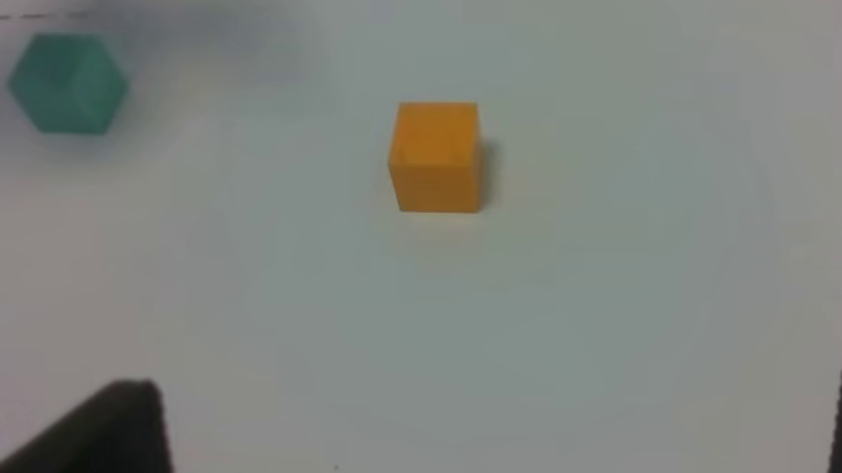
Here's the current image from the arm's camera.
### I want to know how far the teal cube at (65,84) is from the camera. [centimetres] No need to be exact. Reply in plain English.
Roughly 47 centimetres from the viewpoint.

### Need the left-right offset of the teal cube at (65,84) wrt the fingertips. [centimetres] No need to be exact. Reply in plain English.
Maybe 21 centimetres to the left.

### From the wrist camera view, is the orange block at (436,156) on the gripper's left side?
Yes.

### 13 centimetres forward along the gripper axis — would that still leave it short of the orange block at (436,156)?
Yes.

